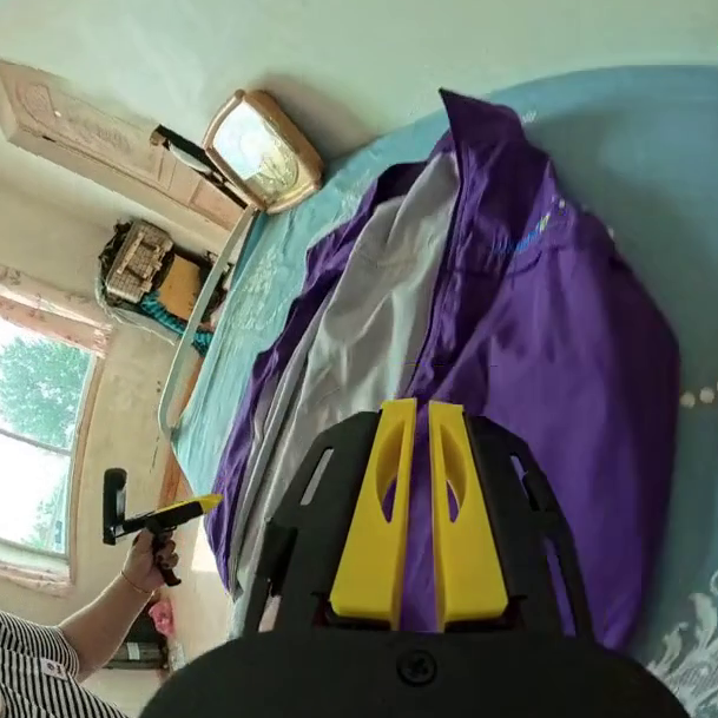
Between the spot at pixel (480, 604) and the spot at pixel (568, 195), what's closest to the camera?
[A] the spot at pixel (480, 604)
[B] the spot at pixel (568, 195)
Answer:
[A]
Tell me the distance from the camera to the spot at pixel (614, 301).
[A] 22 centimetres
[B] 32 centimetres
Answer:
[A]
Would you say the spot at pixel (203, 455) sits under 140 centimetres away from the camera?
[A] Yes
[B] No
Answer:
[A]
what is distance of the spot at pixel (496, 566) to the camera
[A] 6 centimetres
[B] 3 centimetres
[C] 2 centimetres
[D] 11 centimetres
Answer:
[A]
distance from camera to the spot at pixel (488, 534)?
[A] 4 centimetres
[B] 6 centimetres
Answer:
[B]
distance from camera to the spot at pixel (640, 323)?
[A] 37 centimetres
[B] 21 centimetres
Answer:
[B]
